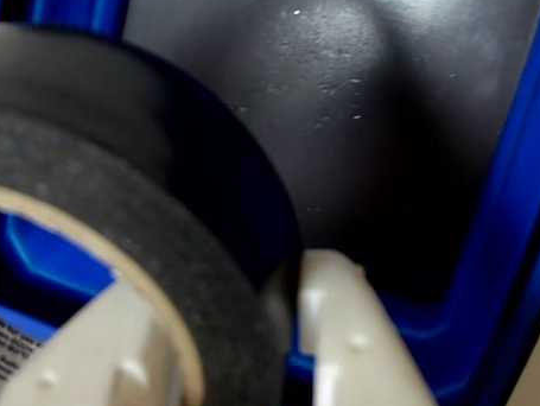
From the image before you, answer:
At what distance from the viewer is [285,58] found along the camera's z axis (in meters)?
0.18

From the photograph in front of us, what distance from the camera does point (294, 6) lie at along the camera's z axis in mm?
171

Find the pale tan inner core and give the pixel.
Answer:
(105, 266)

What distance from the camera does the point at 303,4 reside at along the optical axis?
0.558 feet

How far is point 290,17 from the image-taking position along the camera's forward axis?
17.2 centimetres

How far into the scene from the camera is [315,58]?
17.6 cm

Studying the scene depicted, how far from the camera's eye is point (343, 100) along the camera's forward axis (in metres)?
0.18

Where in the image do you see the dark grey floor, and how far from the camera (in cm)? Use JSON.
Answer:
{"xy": [354, 65], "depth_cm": 17.5}

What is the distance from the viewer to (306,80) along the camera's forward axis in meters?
0.18
